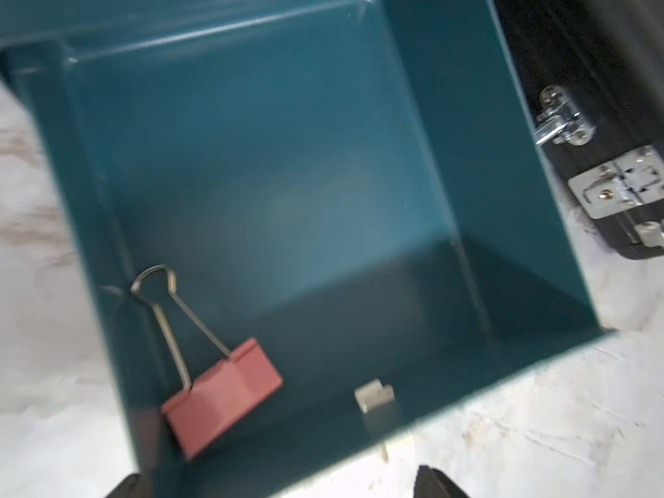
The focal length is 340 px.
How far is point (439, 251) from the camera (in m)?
0.191
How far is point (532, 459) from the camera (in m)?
0.192
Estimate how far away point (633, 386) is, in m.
0.207
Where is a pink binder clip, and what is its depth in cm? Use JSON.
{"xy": [214, 400], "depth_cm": 15.4}
